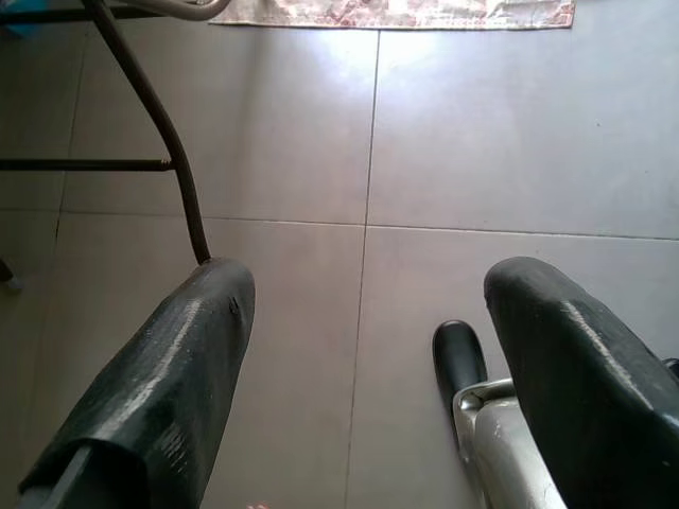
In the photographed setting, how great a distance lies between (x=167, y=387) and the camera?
59 mm

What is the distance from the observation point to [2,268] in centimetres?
78.3

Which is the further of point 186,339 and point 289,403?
point 289,403

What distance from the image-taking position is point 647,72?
651mm

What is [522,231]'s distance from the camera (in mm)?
655

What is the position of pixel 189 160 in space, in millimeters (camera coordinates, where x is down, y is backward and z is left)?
(-166, -750, 268)

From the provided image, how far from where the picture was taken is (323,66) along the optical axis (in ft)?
2.399

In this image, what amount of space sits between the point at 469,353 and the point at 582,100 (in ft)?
1.402

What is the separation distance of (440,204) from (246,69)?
1.351 ft

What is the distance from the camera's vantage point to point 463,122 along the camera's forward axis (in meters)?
0.685

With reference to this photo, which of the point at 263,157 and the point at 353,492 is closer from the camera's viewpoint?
the point at 353,492

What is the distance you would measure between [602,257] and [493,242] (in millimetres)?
156

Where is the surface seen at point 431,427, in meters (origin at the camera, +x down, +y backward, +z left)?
(0.254, -0.637, -0.130)

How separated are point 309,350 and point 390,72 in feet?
1.550

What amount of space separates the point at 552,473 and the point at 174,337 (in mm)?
69

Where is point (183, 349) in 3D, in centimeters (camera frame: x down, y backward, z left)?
(1.4, -6.5, 2.4)

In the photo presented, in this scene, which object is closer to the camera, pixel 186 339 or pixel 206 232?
pixel 186 339

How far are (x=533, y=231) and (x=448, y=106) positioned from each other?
0.239 m

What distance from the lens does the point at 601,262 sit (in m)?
0.635

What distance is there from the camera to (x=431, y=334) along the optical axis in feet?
2.150

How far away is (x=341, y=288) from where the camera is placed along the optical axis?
2.247 feet
